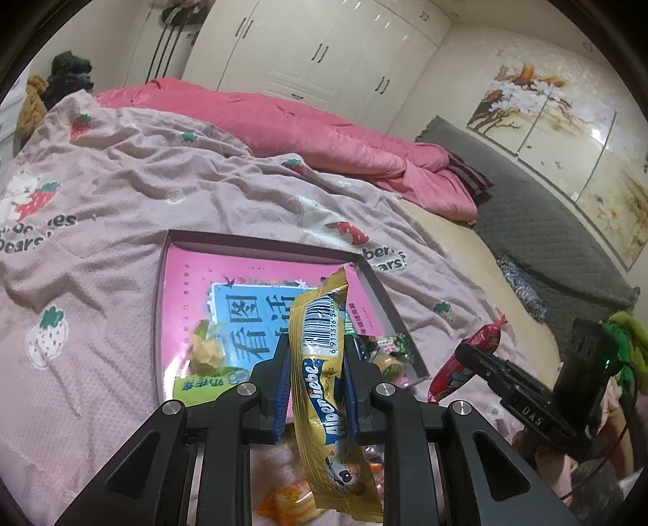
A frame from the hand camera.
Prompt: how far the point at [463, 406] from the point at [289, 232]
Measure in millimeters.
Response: Around 377 mm

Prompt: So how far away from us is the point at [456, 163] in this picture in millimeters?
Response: Around 1405 mm

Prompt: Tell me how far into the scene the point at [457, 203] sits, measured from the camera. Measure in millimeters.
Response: Around 1171 mm

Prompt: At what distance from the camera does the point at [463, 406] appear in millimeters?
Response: Around 64 mm

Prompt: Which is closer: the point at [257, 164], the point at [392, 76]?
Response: The point at [257, 164]

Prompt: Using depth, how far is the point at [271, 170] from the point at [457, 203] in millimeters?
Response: Around 1090 mm

